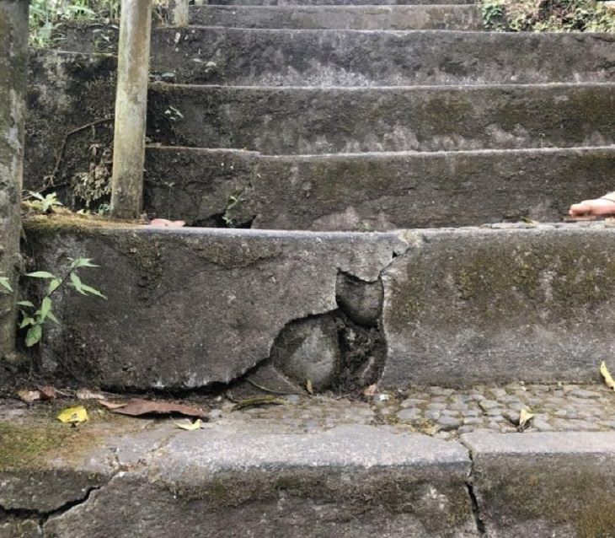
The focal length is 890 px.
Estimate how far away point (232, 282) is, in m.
2.242
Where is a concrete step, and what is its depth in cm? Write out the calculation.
Location: (339, 17)
Endpoints: (190, 17), (481, 17)
Apparent size = 481 - 190 = 291 px
Physical size ≈ 135.0 cm
Depth = focal length × physical size / apparent size = 890 × 135.0 / 291 = 412.9 cm
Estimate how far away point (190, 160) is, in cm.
275.2
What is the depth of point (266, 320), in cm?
224.7
